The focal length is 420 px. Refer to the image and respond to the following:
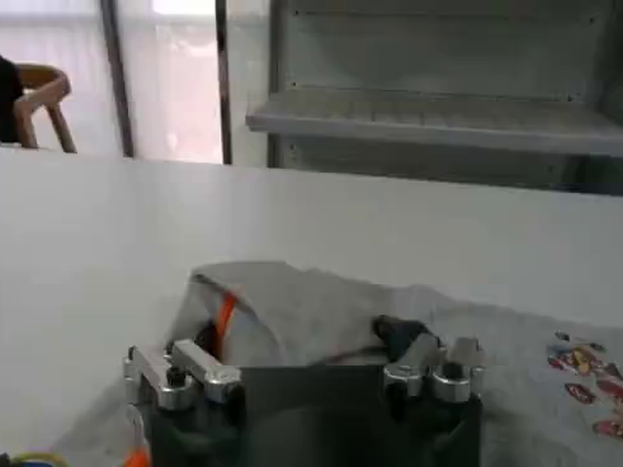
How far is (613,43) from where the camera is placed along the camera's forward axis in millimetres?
1150

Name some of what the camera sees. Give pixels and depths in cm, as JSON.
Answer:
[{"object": "grey shirt", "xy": [515, 336], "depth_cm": 23.0}, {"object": "orange-red collar strip", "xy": [225, 306], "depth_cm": 23.3}]

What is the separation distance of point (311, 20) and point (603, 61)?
0.809 metres

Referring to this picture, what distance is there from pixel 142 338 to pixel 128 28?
1704 millimetres

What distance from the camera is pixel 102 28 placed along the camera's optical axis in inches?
62.83

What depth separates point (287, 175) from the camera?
18.12 inches

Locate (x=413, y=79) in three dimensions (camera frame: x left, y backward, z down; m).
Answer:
(-0.303, -1.280, -0.461)

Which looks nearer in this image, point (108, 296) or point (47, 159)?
point (108, 296)

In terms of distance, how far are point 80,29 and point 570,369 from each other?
1.966m

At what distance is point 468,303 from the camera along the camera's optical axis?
0.259 meters

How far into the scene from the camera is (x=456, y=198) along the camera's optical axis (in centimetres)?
41.9

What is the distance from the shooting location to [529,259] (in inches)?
12.64

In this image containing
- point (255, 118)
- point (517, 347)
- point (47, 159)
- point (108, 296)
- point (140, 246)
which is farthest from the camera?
point (255, 118)

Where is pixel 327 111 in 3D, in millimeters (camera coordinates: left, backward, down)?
(-40, -1062, -306)

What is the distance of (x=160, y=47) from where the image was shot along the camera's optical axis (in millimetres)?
1582

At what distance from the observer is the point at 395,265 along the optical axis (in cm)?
30.5

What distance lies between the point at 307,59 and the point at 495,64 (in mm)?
543

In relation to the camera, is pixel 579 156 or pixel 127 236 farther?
pixel 579 156
